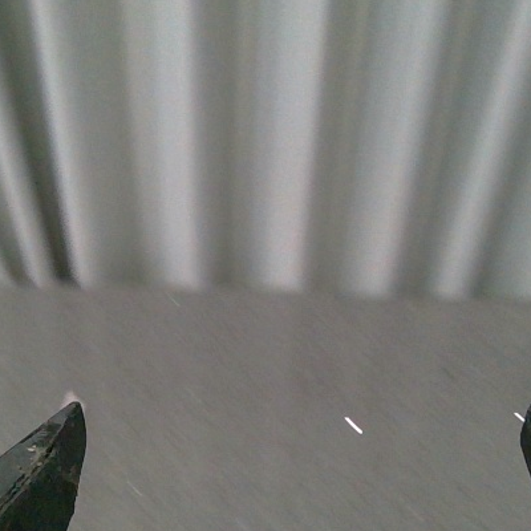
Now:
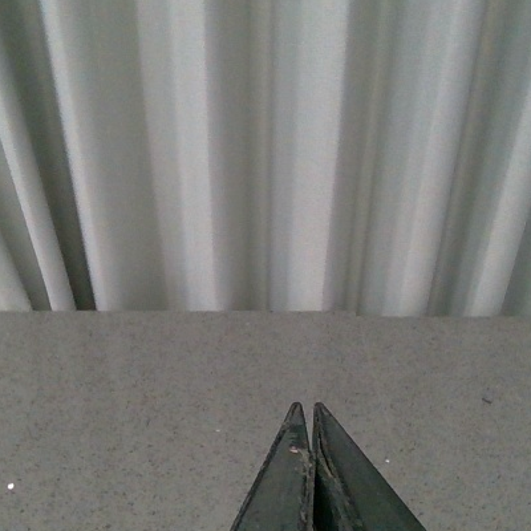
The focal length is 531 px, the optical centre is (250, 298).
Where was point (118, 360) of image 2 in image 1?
[98, 331]
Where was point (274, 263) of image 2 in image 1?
[252, 244]
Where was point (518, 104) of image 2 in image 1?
[486, 94]
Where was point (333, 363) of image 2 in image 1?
[306, 338]
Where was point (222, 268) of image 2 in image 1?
[201, 247]
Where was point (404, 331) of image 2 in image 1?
[375, 310]
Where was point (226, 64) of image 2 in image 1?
[209, 46]
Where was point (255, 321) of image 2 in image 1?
[232, 299]
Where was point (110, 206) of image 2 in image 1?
[93, 182]
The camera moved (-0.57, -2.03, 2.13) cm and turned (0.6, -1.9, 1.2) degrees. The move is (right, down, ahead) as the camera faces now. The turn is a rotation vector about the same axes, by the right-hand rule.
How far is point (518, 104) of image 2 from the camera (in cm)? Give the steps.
Match in image 1: (486, 94)
Lens distortion: small
With the camera's turn undone = (486, 94) rotated by (-0.6, 1.9, -1.2) degrees = (502, 92)
Parallax in x = 502 − 518 = -16 px
Pixels from centre = 502 − 250 = 252 px
Depth = (focal length × move right − pixels from centre × move ahead) ÷ parallax = (531 × (-0.57) − 252 × 2.13) ÷ (-16) = (-302.67 − 536.76) ÷ (-16) = -839.43 ÷ (-16) = 52.5 cm
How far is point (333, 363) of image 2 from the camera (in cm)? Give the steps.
Match in image 1: (306, 338)
Lens distortion: small
With the camera's turn undone = (306, 338) rotated by (-0.6, 1.9, -1.2) degrees = (325, 342)
Parallax in y = 342 − 363 = -21 px
Pixels from centre = 342 − 298 = 44 px
Depth = (focal length × move down − pixels from centre × move ahead) ÷ parallax = (531 × (-2.03) − 44 × 2.13) ÷ (-21) = (-1077.93 − 93.72) ÷ (-21) = -1171.65 ÷ (-21) = 55.8 cm
